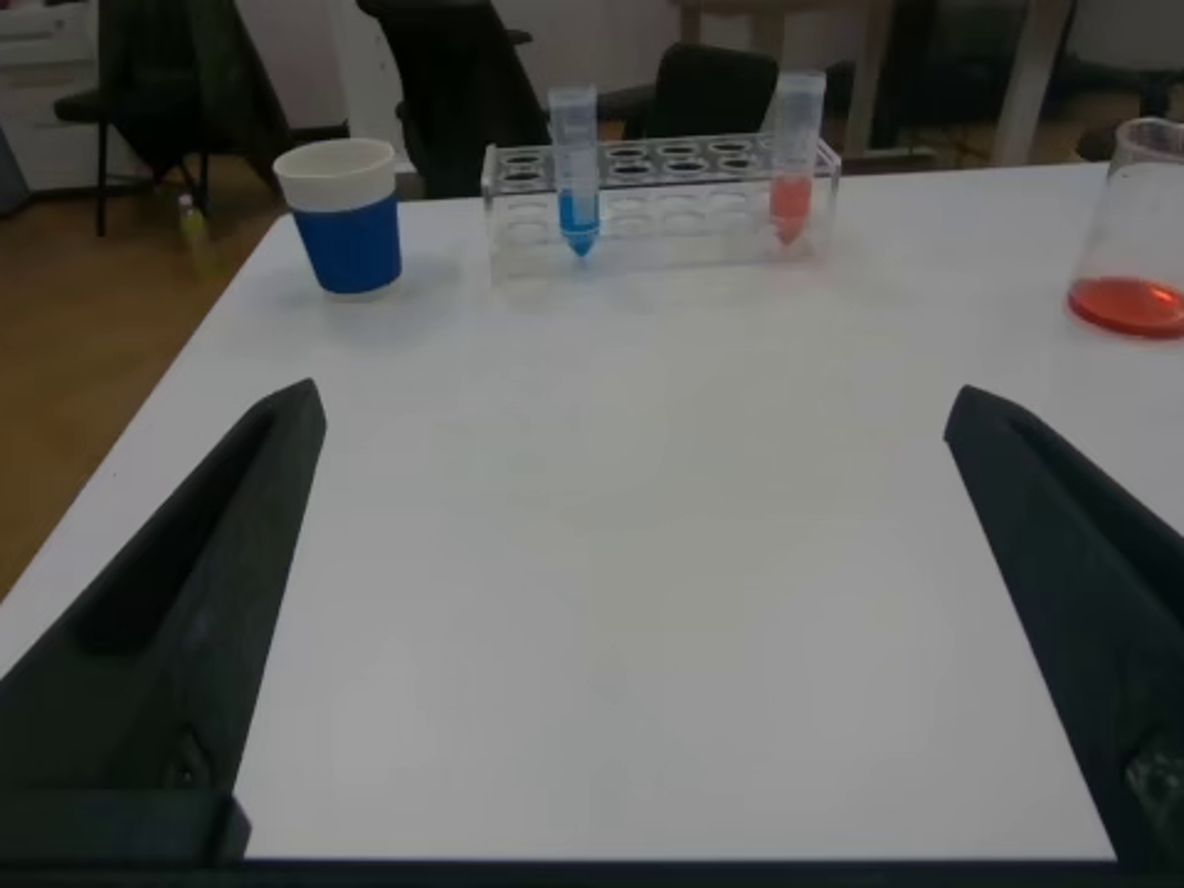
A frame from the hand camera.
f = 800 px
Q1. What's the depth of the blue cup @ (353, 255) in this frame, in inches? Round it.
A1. 21

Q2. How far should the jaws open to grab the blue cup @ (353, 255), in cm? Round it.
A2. 6

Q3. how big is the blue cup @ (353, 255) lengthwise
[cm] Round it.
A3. 10

